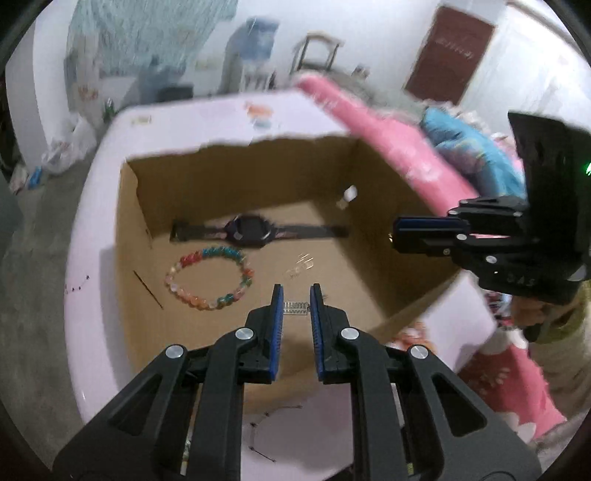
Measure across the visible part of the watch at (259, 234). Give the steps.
Real size ≈ 4.1 cm
Opposite edges: (259, 215), (259, 247)
Size in the image = 247 - 215 = 32 px
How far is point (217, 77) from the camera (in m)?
1.502
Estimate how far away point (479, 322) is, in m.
0.275
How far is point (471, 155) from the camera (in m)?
0.501
